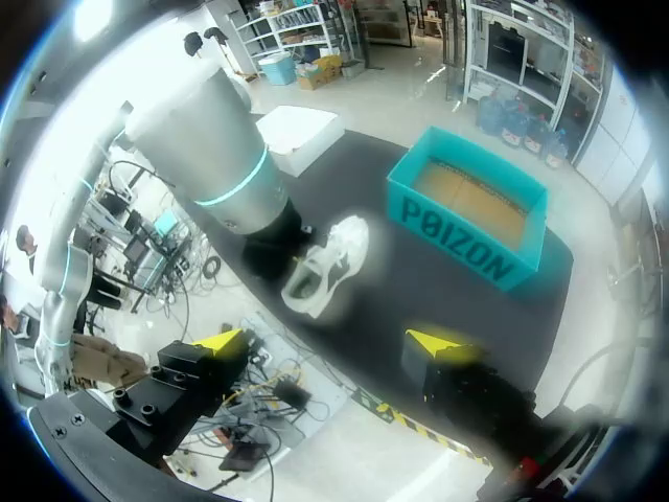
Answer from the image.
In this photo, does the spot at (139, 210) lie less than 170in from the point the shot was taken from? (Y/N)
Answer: Y
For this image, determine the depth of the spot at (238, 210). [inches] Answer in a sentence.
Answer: The spot at (238, 210) appears at a camera distance of 8.2in.
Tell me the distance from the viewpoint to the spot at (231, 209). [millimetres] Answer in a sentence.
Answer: The range from the camera to the spot at (231, 209) is 202mm.
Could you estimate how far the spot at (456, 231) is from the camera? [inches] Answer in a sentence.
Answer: Measured from the camera, the spot at (456, 231) is 16.9in away.
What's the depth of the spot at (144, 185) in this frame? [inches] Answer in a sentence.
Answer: From the lens, the spot at (144, 185) is about 113.5in away.
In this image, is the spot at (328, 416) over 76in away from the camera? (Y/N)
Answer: N
